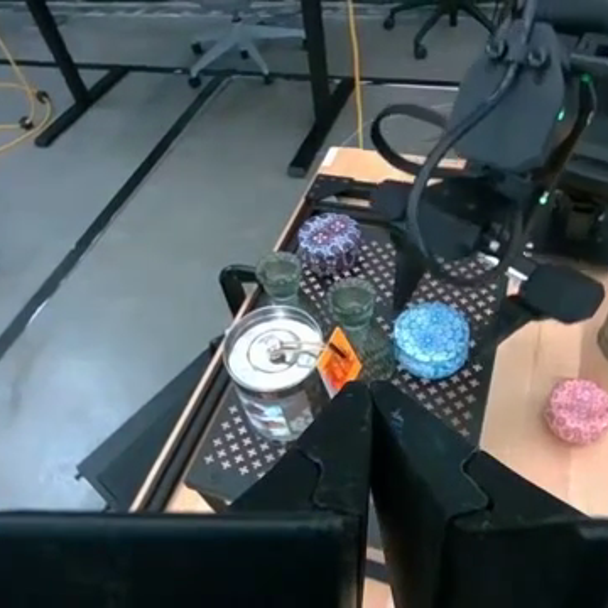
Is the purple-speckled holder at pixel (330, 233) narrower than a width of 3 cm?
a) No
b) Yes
a) No
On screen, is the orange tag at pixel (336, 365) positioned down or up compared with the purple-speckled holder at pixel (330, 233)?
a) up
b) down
b) down
